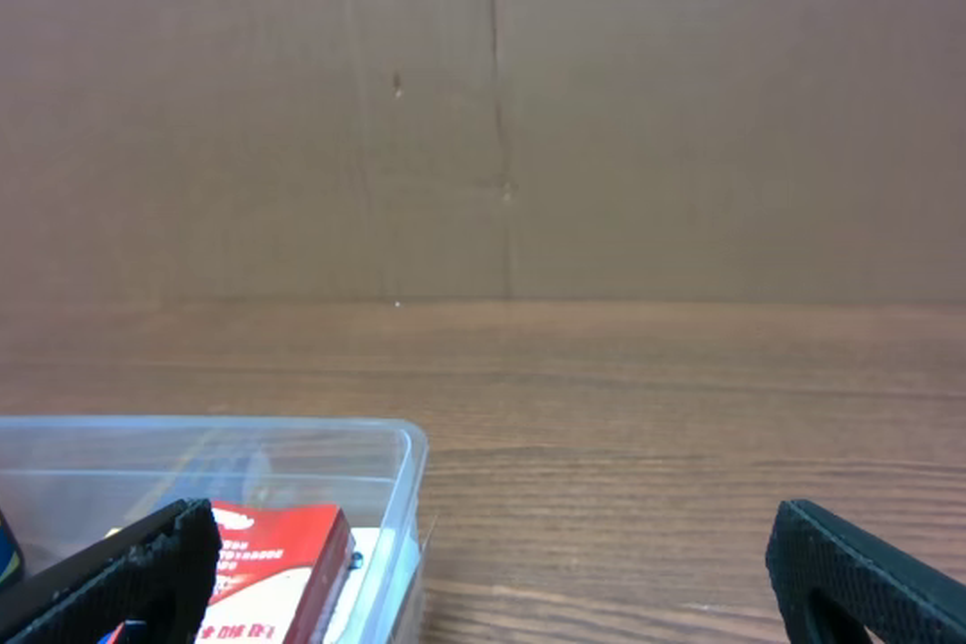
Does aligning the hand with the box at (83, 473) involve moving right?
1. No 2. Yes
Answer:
1. No
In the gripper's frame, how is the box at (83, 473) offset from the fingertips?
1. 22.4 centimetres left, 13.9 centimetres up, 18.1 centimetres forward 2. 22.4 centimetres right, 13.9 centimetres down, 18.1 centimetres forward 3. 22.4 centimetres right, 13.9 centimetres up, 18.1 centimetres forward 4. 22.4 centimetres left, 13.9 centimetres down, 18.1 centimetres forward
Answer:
4. 22.4 centimetres left, 13.9 centimetres down, 18.1 centimetres forward
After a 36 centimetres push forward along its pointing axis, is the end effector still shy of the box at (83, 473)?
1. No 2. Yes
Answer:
1. No
